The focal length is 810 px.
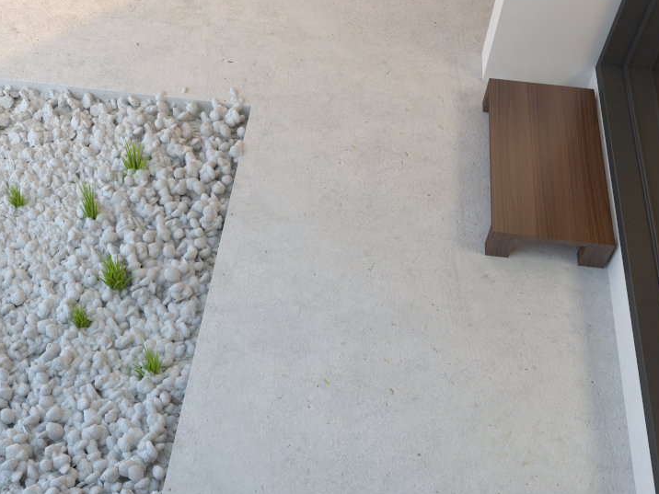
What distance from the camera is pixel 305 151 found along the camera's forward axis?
8.83 ft

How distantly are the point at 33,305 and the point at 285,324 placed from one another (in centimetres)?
70

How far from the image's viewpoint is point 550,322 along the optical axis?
2289mm

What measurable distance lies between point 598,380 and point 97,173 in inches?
63.8

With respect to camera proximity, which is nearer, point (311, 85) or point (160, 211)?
point (160, 211)

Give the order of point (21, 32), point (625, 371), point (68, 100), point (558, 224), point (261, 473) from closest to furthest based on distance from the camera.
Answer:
point (261, 473) < point (625, 371) < point (558, 224) < point (68, 100) < point (21, 32)

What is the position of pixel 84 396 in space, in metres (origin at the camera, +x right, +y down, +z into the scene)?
(-0.63, 0.38, 2.03)

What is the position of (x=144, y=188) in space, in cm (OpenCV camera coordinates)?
(-57, -18, 252)

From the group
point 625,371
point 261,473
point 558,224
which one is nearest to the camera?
point 261,473

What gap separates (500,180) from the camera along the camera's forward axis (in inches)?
98.8

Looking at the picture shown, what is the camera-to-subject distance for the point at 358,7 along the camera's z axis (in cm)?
324

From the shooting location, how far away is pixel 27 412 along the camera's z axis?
6.58 feet

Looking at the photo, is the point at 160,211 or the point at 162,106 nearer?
the point at 160,211

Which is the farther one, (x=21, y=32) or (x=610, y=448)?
(x=21, y=32)

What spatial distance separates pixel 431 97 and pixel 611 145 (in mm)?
641

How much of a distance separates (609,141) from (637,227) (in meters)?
0.37

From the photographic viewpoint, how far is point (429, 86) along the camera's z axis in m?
2.95

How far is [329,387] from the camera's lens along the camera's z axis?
6.87 ft

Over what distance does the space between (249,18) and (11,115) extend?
3.11 ft

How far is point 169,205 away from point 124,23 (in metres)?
0.96

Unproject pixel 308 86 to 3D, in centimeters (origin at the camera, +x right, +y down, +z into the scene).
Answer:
(-7, -55, 291)

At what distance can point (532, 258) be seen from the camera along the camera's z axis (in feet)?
8.03

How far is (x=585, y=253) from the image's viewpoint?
2.40 metres
